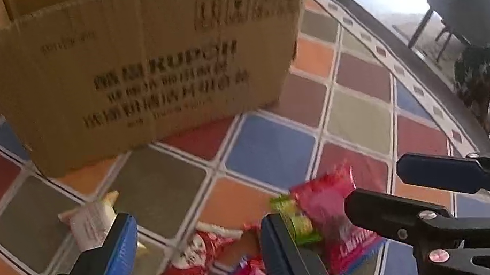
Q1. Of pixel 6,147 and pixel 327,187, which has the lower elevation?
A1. It's pixel 6,147.

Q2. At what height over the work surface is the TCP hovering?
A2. I'd estimate 4.1 inches.

